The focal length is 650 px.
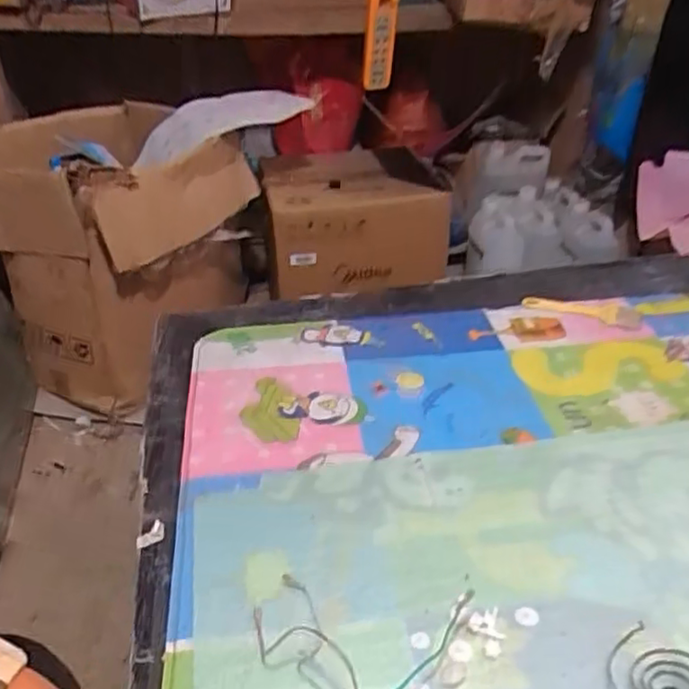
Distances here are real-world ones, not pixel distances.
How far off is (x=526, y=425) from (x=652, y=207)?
0.871 metres

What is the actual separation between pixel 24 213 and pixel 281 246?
449 millimetres

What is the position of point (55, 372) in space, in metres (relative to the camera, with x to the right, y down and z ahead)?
(-0.544, 0.056, 1.221)

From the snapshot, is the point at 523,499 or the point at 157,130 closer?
the point at 523,499

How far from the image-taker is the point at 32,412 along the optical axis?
4.035 feet

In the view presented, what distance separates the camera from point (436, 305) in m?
1.036

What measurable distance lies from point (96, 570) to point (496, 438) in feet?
2.152

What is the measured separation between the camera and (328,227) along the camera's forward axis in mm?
1283

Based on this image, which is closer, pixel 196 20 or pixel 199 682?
pixel 199 682

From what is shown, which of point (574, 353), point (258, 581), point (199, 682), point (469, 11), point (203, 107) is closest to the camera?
point (199, 682)

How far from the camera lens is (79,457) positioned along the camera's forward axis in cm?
115.0

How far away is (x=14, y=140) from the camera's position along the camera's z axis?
47.44 inches

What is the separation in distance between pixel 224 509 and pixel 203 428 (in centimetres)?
15.5

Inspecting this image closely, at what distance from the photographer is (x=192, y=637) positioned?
0.541 metres

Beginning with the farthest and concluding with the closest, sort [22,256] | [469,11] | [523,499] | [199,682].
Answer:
1. [469,11]
2. [22,256]
3. [523,499]
4. [199,682]

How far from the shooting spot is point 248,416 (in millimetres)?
801

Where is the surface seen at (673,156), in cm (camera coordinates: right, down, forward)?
(66.3, -37.4, 136.9)

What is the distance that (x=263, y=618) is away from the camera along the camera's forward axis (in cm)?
55.0

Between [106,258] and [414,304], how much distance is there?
493mm

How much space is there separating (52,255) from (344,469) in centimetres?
65.7

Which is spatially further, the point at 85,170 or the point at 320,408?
the point at 85,170

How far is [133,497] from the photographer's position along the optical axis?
3.594 ft

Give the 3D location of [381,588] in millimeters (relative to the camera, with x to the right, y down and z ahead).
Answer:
(35, 228, 587)
